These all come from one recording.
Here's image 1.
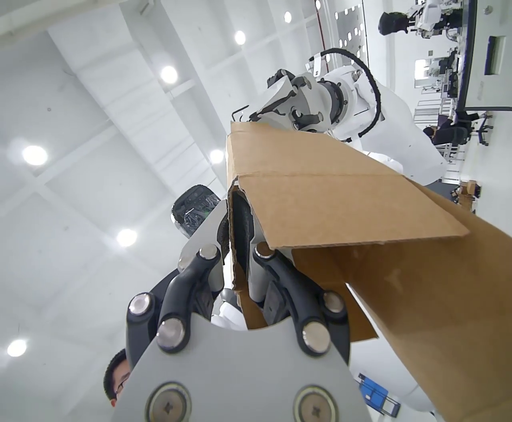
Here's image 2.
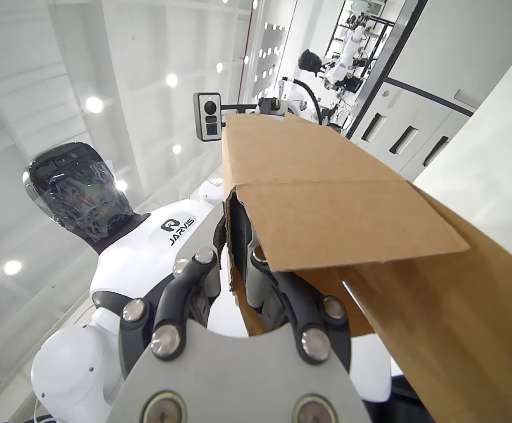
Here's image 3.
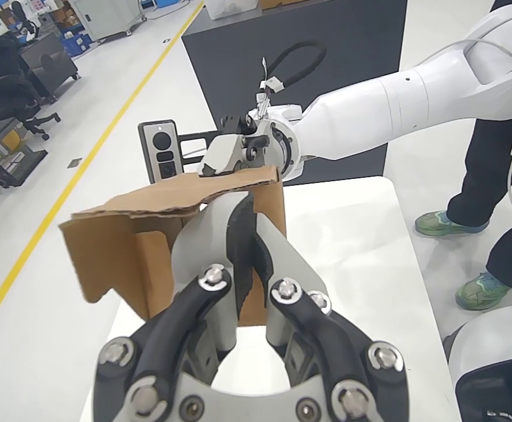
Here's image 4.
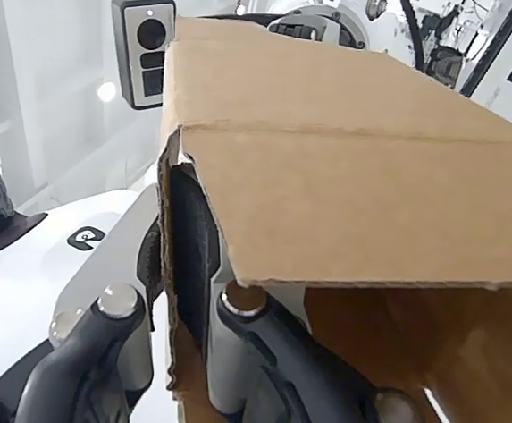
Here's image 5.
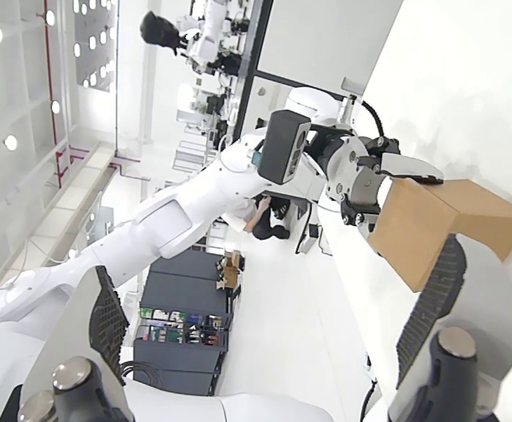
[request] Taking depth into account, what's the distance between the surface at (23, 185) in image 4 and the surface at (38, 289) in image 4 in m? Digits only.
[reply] 4.34
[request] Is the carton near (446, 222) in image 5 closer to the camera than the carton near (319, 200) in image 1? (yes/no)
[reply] no
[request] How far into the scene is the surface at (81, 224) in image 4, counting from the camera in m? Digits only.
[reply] 0.41
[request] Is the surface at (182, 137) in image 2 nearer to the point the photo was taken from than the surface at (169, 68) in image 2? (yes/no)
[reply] no
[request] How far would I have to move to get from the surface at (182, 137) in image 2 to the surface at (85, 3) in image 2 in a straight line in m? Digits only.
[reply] 2.68
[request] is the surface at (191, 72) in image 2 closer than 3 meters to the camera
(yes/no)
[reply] no
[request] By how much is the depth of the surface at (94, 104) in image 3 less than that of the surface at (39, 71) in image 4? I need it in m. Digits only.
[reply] 0.66
